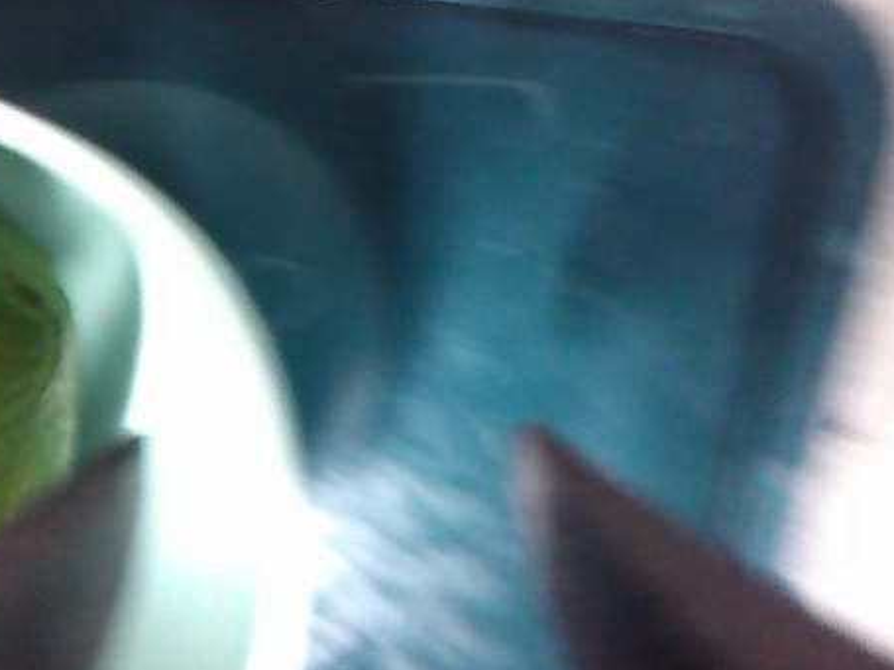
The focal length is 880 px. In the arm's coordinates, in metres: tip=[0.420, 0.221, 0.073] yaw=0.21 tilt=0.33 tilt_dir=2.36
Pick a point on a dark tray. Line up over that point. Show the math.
Dark tray: at (507, 185)
Where the gripper would land: (372, 395)
Offset right in the image ≈ 0.021 m
Offset up in the image ≈ 0.037 m
Image right, in the arm's axes = (cos(yaw), sin(yaw)) = (cos(0.21), sin(0.21)) = (0.978, 0.208)
Image up, in the arm's axes = (-sin(yaw), cos(yaw)) = (-0.208, 0.978)
Move = offset right × image right + offset up × image up = 0.021 × (0.978, 0.208) + 0.037 × (-0.208, 0.978) = (0.013, 0.041) m
Goal = tip + move = (0.420, 0.221) + (0.013, 0.041) = (0.433, 0.262) m
Distance to move = √(0.013² + 0.041²) = 0.043 m
Lined up before the move (within 0.02 m)? 0.043 ≥ 0.02, so no
